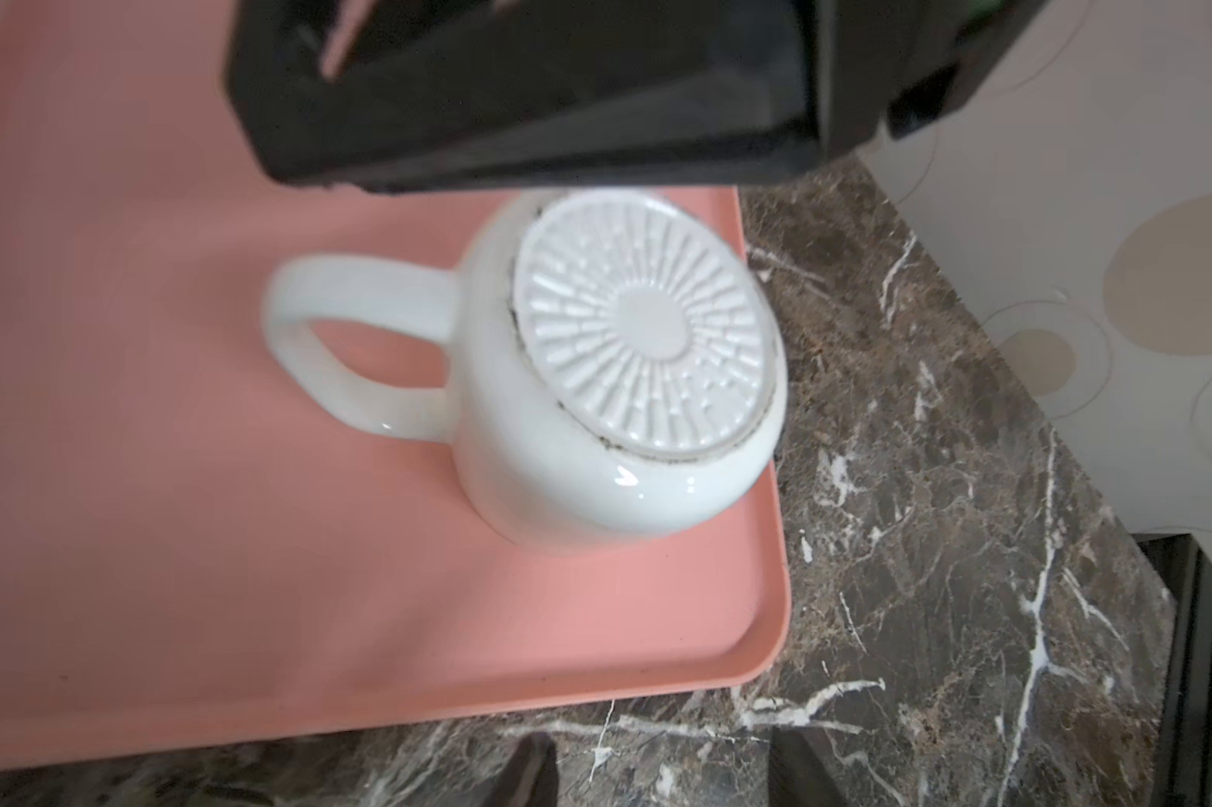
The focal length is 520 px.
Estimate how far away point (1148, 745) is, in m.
0.320
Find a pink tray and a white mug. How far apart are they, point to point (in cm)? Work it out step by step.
Pink tray: at (207, 569), depth: about 14.6 cm
White mug: at (604, 411), depth: about 11.6 cm
Gap in the image plane: about 12.1 cm
Depth gap = 14.6 - 11.6 = 3.0 cm
Straight-line distance = sqrt(gap in the image plane^2 + depth gap^2) = sqrt(12.1^2 + 3.0^2) = 12.5 cm
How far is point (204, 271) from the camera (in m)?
0.168
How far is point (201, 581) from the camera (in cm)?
14.5
